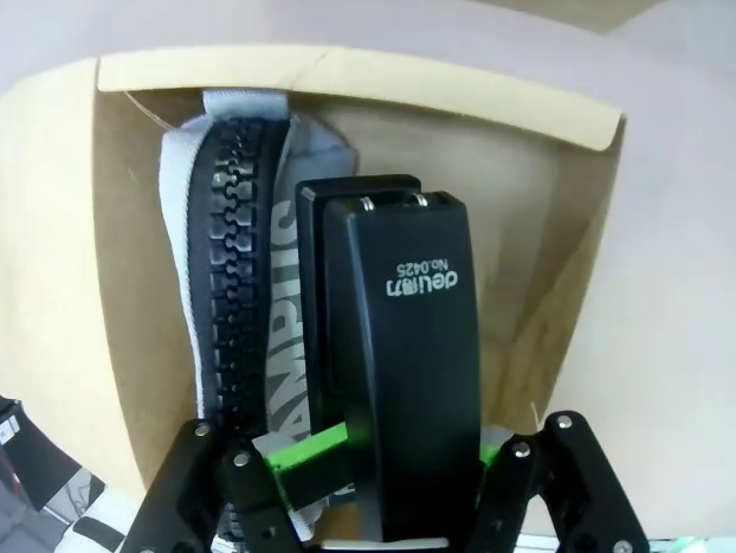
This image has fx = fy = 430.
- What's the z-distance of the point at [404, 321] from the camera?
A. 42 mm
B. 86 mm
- B. 86 mm
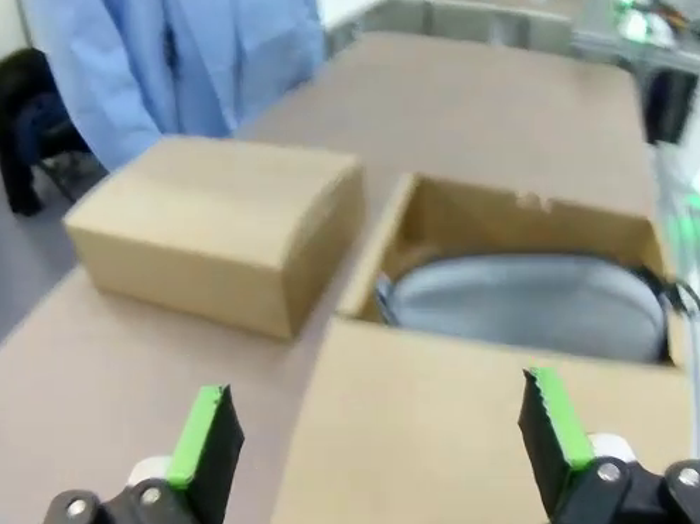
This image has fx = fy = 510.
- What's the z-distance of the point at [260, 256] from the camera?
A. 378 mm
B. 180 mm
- A. 378 mm
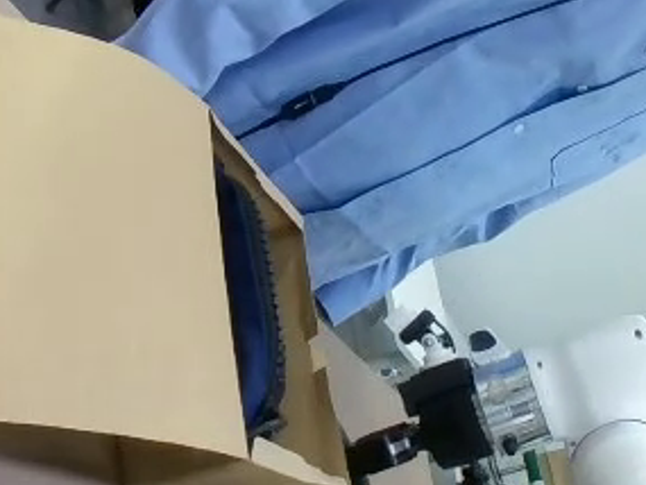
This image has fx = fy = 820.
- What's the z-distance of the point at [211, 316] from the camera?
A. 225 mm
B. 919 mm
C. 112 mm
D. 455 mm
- D. 455 mm
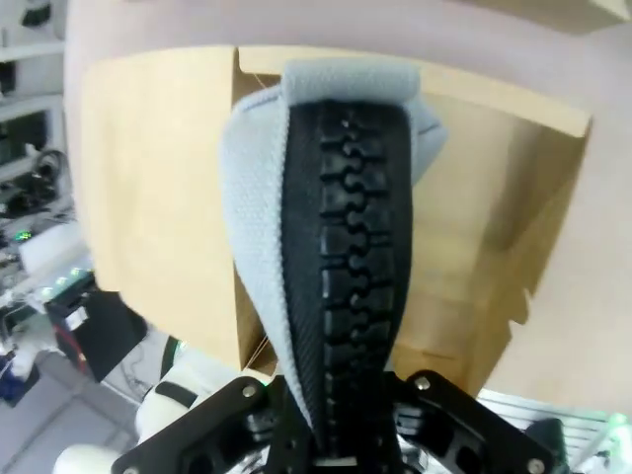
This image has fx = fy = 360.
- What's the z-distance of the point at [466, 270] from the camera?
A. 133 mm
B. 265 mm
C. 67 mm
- B. 265 mm
